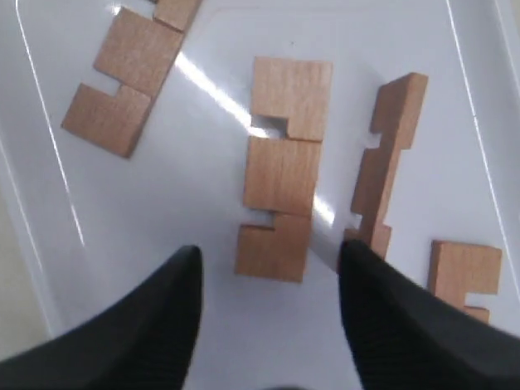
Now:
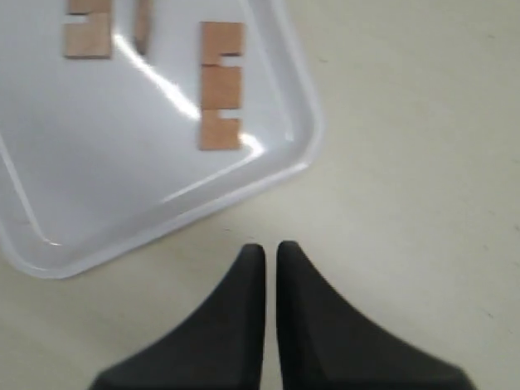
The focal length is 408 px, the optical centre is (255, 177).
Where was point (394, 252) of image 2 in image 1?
out of view
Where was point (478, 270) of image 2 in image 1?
out of view
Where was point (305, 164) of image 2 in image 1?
out of view
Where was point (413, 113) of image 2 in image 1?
out of view
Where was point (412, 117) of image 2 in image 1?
out of view
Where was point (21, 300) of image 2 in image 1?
out of view
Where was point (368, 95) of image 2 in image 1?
out of view
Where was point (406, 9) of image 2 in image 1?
out of view
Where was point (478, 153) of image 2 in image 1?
out of view
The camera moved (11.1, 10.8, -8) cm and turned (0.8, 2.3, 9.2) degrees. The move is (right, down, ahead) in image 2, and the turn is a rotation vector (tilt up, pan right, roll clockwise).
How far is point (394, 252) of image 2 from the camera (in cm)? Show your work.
In image 1: out of view, so can't triangulate
Estimated depth ≈ 26.5 cm
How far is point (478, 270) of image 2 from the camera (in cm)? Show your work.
In image 1: out of view, so can't triangulate
Estimated depth ≈ 27.1 cm
